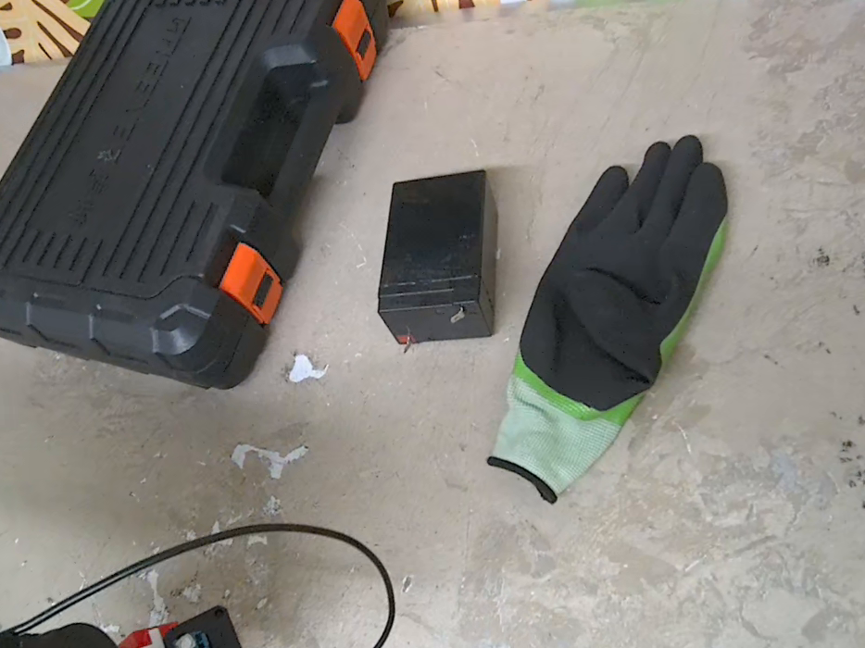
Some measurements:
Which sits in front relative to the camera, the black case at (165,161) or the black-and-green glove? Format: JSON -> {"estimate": "black-and-green glove"}
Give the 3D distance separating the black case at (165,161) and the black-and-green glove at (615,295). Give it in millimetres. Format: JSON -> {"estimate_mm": 348}
